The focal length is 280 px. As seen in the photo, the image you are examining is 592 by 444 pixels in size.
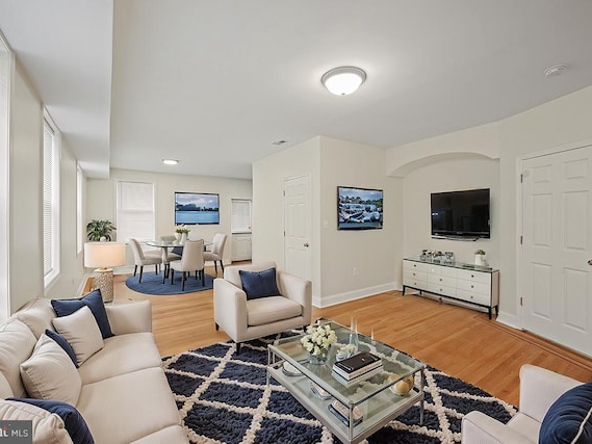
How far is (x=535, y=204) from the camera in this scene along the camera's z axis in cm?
311

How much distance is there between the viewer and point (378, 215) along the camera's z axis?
4.70 meters

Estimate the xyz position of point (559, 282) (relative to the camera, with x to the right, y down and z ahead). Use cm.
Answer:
(273, 63, 291)

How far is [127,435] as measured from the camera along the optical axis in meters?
1.14

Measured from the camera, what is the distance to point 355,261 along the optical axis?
4.44 metres

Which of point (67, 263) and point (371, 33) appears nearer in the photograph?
point (371, 33)

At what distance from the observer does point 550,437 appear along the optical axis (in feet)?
2.76

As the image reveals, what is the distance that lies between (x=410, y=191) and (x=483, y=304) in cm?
213

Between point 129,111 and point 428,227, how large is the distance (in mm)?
4631

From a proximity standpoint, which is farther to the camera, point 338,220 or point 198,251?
point 198,251

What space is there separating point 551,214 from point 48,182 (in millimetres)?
5334

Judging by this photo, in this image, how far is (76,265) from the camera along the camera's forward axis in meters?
4.58

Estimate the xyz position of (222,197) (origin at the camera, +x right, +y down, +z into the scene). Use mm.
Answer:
(-2072, -700, 7782)

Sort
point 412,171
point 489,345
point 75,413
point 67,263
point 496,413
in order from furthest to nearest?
1. point 412,171
2. point 67,263
3. point 489,345
4. point 496,413
5. point 75,413

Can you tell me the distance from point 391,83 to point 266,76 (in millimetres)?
1130

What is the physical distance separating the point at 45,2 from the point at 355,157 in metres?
3.81

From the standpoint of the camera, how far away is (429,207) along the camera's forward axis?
4717mm

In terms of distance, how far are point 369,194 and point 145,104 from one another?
3368 mm

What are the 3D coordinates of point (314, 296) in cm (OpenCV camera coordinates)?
(28, 111, 414)

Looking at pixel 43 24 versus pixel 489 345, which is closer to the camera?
pixel 43 24

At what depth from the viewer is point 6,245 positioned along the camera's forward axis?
1.60 m

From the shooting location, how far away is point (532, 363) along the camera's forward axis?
253 cm

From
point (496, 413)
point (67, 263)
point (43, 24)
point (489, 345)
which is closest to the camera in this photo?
point (43, 24)
